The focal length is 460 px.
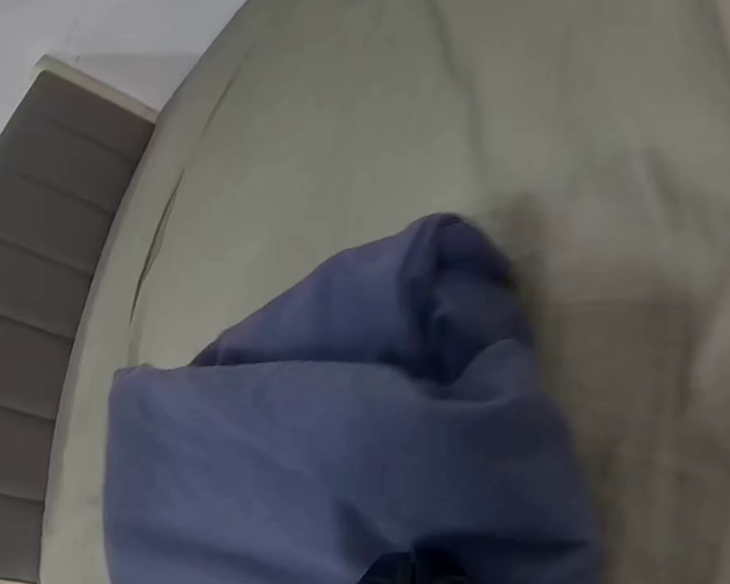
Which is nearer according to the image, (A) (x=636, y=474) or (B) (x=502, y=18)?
(A) (x=636, y=474)

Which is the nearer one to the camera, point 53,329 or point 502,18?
point 502,18

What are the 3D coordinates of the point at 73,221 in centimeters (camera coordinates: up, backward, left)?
(17.9, -91.5, 65.4)

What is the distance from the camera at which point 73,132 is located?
0.962 meters

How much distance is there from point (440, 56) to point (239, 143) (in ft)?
0.711

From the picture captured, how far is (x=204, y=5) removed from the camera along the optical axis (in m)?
0.895

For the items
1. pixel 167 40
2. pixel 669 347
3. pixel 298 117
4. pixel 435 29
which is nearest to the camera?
pixel 669 347

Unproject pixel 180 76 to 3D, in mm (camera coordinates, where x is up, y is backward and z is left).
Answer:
(565, -1072, 475)

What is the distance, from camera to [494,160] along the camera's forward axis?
14.9 cm

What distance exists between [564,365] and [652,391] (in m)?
0.023

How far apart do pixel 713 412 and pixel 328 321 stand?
0.108 m

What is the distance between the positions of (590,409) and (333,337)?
0.077m

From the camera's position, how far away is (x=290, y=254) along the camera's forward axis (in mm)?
223

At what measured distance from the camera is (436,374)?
0.119 m

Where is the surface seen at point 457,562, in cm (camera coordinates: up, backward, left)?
(-6.0, -9.0, -2.0)

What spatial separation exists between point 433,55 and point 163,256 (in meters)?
0.313

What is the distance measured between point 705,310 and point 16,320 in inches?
40.99

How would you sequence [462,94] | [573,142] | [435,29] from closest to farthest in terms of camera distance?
[573,142] < [462,94] < [435,29]

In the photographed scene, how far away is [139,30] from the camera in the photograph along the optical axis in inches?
37.04

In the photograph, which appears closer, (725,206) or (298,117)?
(725,206)

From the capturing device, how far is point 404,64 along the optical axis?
22.0 cm

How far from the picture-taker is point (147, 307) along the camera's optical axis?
1.302ft

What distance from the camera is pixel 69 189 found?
3.035 ft
